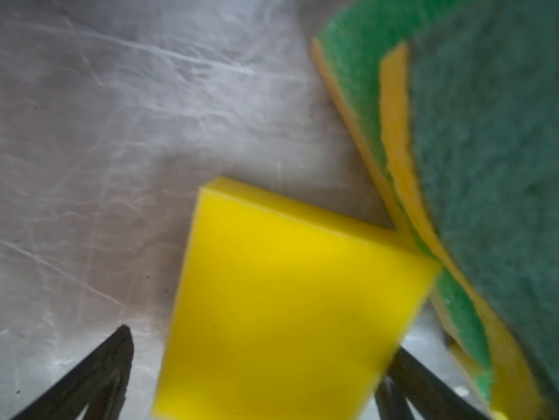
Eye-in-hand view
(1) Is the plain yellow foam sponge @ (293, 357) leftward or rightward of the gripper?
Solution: Right
